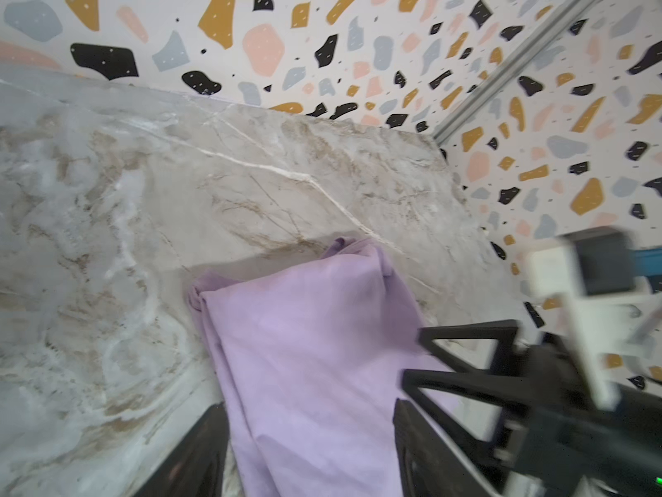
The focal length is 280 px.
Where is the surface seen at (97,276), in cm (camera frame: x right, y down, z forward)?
(-18.6, 2.0, 20.8)

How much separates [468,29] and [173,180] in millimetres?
513

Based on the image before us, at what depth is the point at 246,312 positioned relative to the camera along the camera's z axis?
22.5cm

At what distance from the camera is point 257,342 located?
0.729 feet

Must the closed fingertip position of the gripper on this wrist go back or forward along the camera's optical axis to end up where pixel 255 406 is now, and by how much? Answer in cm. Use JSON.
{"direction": "forward", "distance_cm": 11.2}

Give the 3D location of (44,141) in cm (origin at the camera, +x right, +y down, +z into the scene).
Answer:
(-24.8, -8.7, 22.9)

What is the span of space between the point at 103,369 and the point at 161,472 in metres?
0.180

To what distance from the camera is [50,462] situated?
155 millimetres

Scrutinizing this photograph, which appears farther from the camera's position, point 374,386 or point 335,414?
point 374,386

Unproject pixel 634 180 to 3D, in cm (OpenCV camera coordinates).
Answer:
(51.1, -10.6, 51.3)

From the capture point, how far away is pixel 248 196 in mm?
321

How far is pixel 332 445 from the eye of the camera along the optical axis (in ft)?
0.725

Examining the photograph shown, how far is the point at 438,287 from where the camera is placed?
0.445 m

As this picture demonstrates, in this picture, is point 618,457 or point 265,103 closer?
point 618,457

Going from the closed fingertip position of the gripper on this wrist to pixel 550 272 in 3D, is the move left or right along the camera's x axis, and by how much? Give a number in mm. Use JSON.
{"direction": "right", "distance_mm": 132}

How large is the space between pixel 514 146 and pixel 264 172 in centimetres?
55.9

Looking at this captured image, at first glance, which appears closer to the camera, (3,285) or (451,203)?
(3,285)

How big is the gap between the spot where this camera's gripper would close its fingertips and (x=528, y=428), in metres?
0.131

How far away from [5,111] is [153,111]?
11.5cm

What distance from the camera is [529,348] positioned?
0.202 meters

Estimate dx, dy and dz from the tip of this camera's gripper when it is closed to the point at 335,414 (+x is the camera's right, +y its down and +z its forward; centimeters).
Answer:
(1.1, 7.8, 14.3)

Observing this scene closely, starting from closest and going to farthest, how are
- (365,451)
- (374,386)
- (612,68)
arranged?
1. (365,451)
2. (374,386)
3. (612,68)

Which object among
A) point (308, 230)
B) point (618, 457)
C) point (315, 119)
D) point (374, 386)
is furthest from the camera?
point (315, 119)

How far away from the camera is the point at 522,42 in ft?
1.870

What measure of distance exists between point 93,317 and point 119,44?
0.267 metres

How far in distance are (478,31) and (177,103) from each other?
1.620 feet

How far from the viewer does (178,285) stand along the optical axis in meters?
0.238
